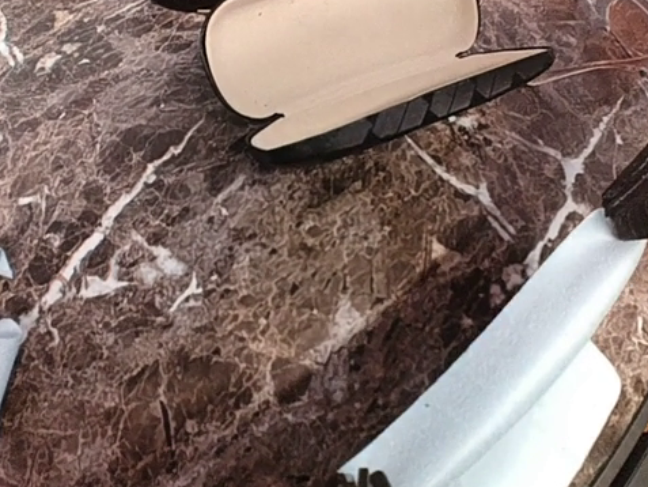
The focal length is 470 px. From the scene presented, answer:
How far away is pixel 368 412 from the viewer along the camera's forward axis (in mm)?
168

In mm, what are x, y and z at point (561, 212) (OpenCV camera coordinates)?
(123, -16, 220)

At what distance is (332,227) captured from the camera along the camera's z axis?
0.195m

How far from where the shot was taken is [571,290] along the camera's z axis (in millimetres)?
131

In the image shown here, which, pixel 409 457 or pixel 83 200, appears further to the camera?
pixel 83 200

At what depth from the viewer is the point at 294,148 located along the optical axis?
15.4cm

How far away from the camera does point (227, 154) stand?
20.0 cm

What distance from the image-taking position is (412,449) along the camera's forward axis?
0.105m

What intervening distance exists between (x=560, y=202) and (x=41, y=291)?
24.7 cm

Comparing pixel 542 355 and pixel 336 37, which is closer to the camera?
pixel 542 355

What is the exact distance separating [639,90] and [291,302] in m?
0.299

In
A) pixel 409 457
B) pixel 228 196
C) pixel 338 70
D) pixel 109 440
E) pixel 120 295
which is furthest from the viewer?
pixel 338 70

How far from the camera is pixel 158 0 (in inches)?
8.90

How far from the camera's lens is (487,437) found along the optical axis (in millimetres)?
110

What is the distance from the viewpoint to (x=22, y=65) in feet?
0.663

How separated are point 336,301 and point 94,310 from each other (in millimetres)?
96

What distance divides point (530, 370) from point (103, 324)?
149 millimetres

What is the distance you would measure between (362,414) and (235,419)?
4.7 cm

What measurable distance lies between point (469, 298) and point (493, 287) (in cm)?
1.4

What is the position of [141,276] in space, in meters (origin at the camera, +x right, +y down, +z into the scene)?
(-0.072, 0.013, 0.174)

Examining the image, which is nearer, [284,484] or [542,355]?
[542,355]

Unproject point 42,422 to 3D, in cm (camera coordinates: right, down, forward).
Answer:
(-10.7, 6.7, 14.5)

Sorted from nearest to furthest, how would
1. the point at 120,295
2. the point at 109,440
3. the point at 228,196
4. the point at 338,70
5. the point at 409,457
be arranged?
the point at 409,457, the point at 109,440, the point at 120,295, the point at 228,196, the point at 338,70
